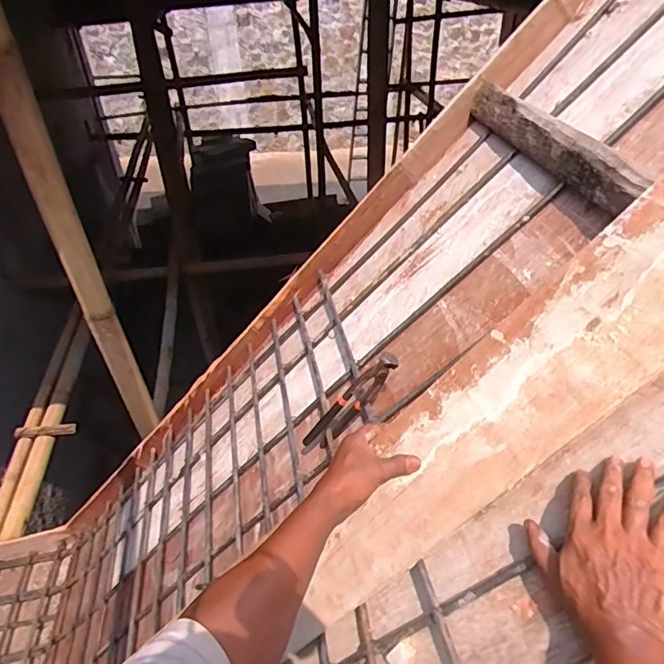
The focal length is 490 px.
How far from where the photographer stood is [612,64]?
0.763m

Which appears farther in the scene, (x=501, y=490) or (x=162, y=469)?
(x=162, y=469)

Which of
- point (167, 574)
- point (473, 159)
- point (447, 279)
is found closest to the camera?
point (447, 279)

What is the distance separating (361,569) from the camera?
58.5 centimetres

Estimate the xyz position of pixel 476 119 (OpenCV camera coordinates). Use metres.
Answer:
(0.275, -0.403, 0.939)

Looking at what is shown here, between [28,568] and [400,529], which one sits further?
[28,568]

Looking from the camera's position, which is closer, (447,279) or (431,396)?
(431,396)

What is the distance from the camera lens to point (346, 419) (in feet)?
2.636

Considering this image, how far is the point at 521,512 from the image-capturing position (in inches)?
21.09

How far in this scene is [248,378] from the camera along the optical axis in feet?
3.898

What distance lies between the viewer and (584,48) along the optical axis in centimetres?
83.5

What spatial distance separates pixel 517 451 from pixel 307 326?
634 mm

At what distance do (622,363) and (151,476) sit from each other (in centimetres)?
123.8

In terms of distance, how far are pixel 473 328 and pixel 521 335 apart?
16.9 centimetres

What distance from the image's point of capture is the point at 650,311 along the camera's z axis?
0.464m

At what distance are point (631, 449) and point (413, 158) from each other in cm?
70.6

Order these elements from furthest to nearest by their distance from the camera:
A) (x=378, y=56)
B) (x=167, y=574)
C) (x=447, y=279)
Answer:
(x=378, y=56), (x=167, y=574), (x=447, y=279)

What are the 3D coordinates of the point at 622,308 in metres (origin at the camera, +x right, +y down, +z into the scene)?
(0.284, -0.023, 0.481)

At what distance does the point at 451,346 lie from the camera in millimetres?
728

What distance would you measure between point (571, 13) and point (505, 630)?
988mm

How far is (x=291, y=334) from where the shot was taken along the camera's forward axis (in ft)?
3.667

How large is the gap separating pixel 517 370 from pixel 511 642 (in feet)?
0.882

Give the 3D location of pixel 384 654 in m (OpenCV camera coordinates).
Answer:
(0.061, 0.369, 0.566)
